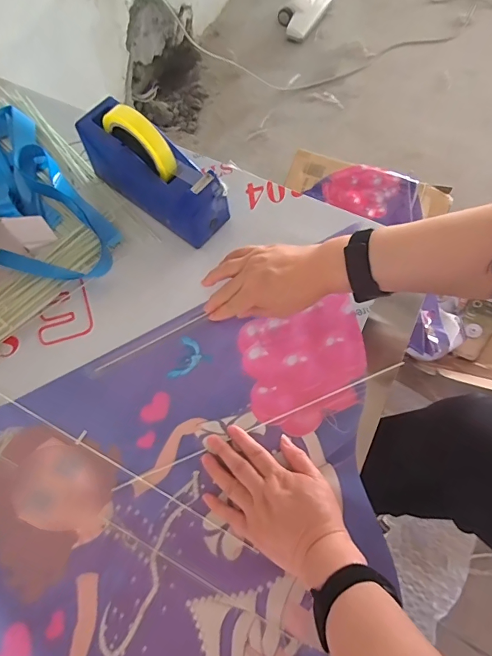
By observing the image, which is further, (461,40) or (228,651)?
(461,40)

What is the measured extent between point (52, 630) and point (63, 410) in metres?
0.215

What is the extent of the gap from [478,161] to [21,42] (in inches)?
45.56

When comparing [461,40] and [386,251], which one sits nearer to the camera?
[386,251]

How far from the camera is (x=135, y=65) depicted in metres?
1.114

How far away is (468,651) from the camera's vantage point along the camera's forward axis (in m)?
0.771

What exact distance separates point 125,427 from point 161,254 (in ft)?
0.758

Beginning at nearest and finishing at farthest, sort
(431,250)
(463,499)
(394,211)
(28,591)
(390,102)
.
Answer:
(431,250) → (28,591) → (463,499) → (394,211) → (390,102)

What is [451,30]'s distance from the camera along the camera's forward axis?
1.338 meters

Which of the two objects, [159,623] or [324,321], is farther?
[324,321]

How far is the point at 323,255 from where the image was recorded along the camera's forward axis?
0.443 metres

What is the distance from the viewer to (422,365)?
3.041 ft

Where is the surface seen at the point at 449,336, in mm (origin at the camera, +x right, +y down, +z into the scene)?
(432, 17, 885)

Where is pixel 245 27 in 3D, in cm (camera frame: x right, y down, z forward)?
(-0.3, -96.8, 134.6)

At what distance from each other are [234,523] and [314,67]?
1354 mm

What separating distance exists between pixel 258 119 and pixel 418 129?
0.463 m

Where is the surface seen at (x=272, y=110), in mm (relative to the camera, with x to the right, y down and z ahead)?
(78, -652, 1249)

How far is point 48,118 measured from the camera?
0.653 meters

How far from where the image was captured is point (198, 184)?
19.22 inches

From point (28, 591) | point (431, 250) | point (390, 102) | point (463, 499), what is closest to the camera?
point (431, 250)

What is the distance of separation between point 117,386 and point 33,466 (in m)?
0.122

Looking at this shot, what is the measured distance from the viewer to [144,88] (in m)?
1.292

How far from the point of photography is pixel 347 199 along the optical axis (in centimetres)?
97.3
